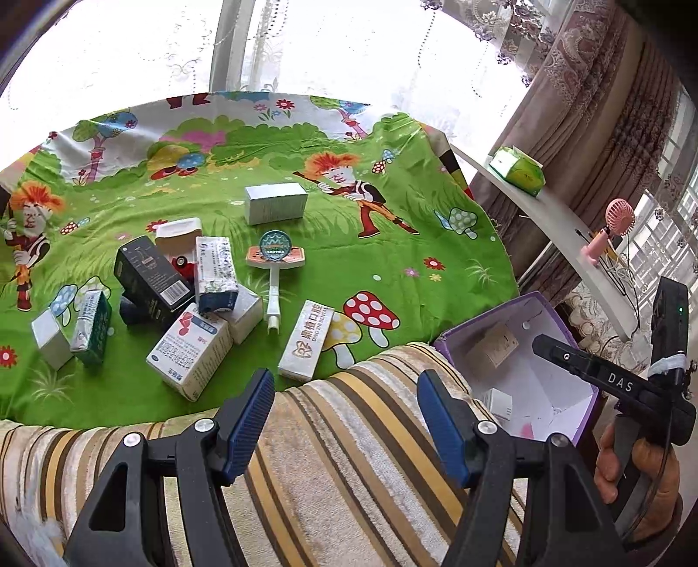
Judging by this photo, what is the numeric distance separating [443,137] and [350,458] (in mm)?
556

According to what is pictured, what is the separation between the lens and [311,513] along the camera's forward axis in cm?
10.1

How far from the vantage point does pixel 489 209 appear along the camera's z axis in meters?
0.982

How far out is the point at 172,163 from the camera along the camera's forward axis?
394 mm

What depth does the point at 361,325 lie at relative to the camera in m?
0.284

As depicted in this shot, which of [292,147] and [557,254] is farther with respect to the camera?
[557,254]

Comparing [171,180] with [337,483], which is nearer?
[337,483]

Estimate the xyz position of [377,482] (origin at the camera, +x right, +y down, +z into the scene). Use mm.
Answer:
(17, 97, 119)

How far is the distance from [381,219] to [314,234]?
129 millimetres

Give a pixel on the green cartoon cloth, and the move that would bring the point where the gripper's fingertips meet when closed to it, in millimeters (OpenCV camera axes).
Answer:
(393, 244), offset (72, -118, 256)

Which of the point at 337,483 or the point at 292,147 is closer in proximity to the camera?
the point at 337,483

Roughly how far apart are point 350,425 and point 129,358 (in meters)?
0.214

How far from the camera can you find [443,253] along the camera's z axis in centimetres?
40.7

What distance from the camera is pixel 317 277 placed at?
313 mm

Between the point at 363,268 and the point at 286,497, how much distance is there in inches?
10.97

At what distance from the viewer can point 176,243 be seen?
27.1 centimetres

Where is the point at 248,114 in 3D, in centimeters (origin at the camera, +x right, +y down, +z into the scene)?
(-21.4, -42.0, 46.7)

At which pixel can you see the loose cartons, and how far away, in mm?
[192,353], 178 mm

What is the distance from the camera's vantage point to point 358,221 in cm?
40.6
